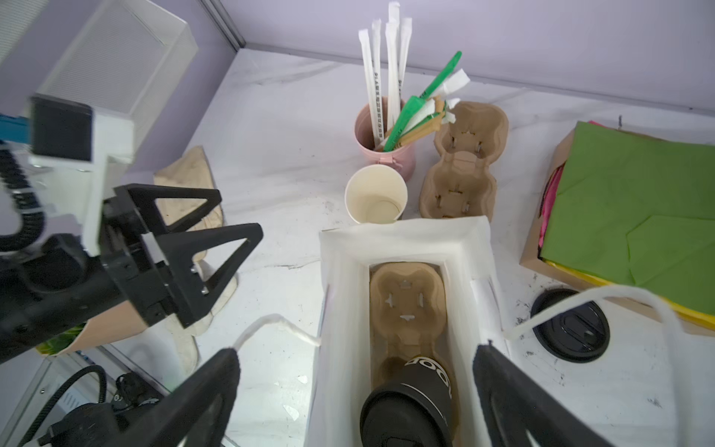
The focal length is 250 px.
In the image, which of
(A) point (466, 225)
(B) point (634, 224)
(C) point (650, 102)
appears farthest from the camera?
(C) point (650, 102)

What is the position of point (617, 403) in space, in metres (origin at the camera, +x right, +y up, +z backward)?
(0.334, -0.222, -0.317)

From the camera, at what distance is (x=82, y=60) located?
16.74 inches

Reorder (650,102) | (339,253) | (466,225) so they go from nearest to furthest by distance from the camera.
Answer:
(466,225), (339,253), (650,102)

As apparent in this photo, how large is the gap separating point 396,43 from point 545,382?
0.463 metres

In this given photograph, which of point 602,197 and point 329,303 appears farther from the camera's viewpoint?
point 602,197

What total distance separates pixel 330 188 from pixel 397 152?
0.573 ft

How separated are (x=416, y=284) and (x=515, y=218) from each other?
0.619 ft

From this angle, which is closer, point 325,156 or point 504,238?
point 504,238

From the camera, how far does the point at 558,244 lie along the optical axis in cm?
33.7

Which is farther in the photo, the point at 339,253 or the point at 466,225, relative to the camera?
the point at 339,253

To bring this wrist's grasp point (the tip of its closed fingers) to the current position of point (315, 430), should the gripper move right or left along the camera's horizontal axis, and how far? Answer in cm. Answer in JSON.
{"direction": "left", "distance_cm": 2.3}

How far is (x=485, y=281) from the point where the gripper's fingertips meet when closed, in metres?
0.110

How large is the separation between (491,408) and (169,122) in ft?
2.416

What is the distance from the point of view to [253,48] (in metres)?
0.687

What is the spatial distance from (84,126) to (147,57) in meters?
0.498

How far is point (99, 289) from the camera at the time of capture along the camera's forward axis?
0.178 m

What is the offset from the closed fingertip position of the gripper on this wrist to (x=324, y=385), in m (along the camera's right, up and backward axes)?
(-0.019, -0.063, -0.085)

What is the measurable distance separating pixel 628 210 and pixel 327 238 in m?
0.412

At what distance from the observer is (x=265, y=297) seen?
0.458 metres

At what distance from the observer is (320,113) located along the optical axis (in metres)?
0.550

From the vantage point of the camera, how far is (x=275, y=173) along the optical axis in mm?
531

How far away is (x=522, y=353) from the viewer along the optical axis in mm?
354

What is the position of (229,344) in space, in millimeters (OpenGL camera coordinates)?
(-221, -214, -448)

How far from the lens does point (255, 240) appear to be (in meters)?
0.224

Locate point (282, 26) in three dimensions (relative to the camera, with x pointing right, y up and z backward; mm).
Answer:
(-169, 424, -599)

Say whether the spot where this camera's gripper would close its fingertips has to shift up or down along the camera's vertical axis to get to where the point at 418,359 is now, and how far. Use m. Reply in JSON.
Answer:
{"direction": "down", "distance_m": 0.125}
